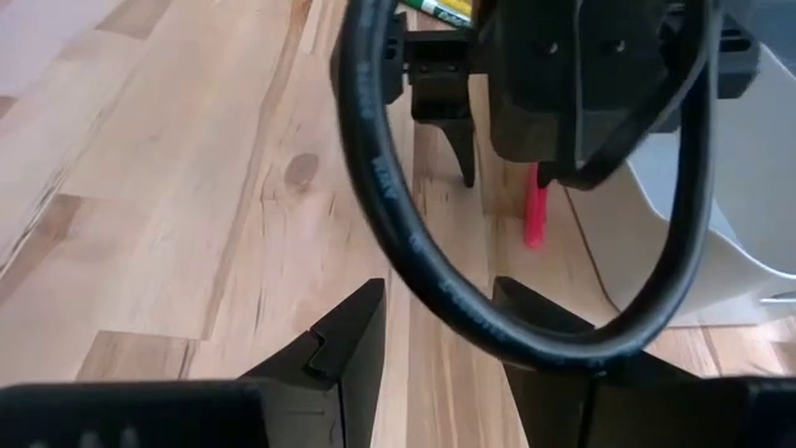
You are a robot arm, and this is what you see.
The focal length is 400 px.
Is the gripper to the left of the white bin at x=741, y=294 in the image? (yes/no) Yes
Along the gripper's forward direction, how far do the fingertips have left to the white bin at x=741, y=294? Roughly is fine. About 6 cm
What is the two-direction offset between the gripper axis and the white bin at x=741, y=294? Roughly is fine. 14 cm to the right, 4 cm down
